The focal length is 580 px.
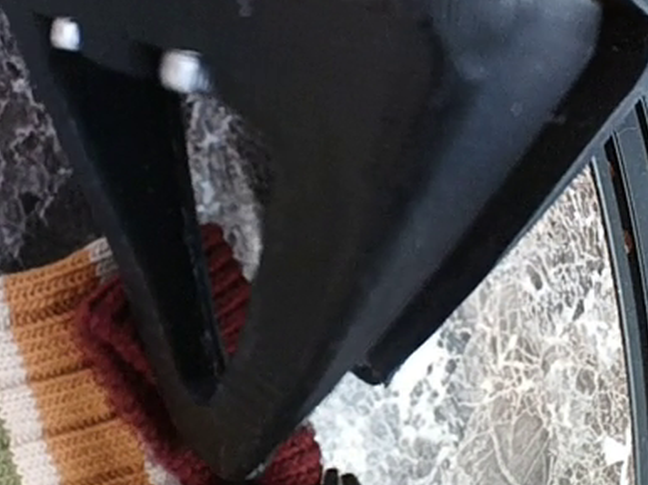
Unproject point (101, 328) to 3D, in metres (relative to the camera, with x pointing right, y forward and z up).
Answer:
(-0.035, 0.085, -0.014)

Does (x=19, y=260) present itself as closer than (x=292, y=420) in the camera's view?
No

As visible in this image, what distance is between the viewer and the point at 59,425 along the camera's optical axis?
3.25 inches

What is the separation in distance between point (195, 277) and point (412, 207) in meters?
0.051

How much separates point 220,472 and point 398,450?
0.053 metres

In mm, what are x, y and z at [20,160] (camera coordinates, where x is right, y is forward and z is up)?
(-52, 88, 13)

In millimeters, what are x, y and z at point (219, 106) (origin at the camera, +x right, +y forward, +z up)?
(-20, 107, 26)

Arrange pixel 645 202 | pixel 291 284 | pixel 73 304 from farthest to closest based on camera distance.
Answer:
1. pixel 645 202
2. pixel 73 304
3. pixel 291 284

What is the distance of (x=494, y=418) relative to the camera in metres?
0.137

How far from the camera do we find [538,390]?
146mm

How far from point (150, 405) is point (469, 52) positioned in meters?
0.080

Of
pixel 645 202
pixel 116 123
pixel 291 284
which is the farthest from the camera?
pixel 645 202

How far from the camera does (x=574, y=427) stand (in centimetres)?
15.4

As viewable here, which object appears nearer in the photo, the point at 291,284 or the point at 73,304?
the point at 291,284

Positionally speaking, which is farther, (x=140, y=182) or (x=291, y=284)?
(x=140, y=182)

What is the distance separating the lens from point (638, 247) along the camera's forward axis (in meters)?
0.178

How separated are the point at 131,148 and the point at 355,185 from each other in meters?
0.044

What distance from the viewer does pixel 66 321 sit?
0.282 feet

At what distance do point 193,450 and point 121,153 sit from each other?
0.154 feet

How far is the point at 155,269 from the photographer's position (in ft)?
0.242

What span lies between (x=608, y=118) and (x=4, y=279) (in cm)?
9.2

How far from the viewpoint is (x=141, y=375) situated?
89mm

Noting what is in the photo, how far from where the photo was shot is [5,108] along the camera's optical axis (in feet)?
0.286
